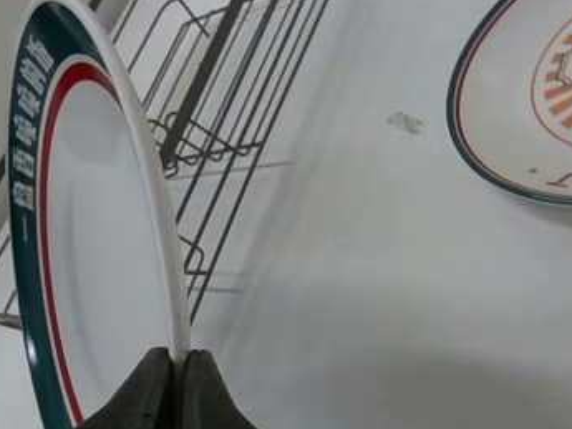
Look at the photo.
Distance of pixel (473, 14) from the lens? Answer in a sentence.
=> Pixel (473, 14) sits 46.9 cm from the camera.
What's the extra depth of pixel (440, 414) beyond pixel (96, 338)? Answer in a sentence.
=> The extra depth of pixel (440, 414) over pixel (96, 338) is 9.0 cm.
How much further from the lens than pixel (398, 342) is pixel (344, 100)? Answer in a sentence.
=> Depth-wise, pixel (344, 100) exceeds pixel (398, 342) by 14.8 cm.
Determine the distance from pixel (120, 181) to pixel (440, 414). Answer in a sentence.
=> Pixel (120, 181) and pixel (440, 414) sit about 20.2 cm from each other.
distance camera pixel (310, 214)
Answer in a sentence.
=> From the lens, pixel (310, 214) is about 45.5 cm away.
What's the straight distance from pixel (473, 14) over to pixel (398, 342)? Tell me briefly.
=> Straight-line distance, pixel (473, 14) to pixel (398, 342): 24.1 cm.
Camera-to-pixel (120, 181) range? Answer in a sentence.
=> The estimated depth of pixel (120, 181) from the camera is 20.2 cm.
